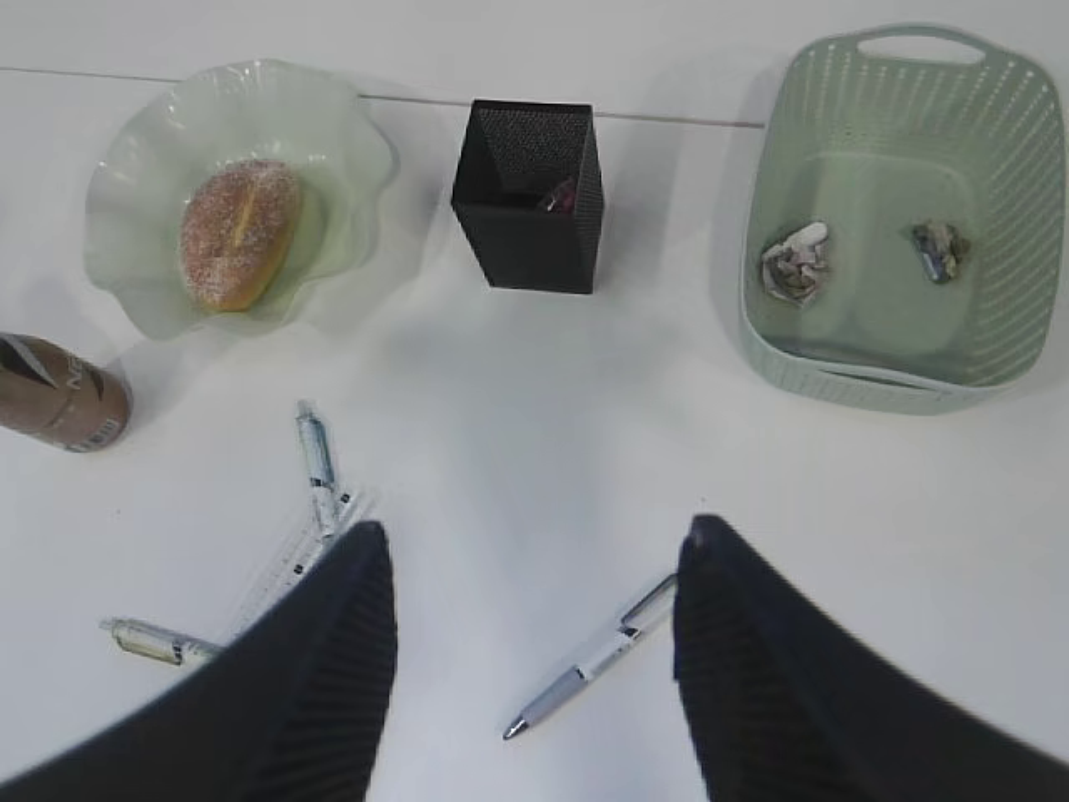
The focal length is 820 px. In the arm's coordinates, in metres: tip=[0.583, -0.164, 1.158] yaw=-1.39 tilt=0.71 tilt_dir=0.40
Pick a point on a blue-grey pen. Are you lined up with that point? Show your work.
Blue-grey pen: pixel (652, 610)
Going straight down, the gripper lands at: (636, 574)
Offset right in the picture ≈ 0.009 m
Offset up in the picture ≈ -0.020 m
Picture right, in the arm's axes = (cos(yaw), sin(yaw)) = (cos(-1.39), sin(-1.39)) = (0.180, -0.984)
Picture up, in the arm's axes = (-sin(yaw), cos(yaw)) = (0.984, 0.180)
Move = offset right * picture right + offset up * picture up = 0.009 * (0.180, -0.984) + (-0.020) * (0.984, 0.180) = (-0.018, -0.012) m
New position = tip + move = (0.583, -0.164) + (-0.018, -0.012) = (0.565, -0.176) m
Distance to move = sqrt((-0.018)^2 + (-0.012)^2) = 0.022 m
Lined up (within 0.02 m)? 0.022 >= 0.02, so no
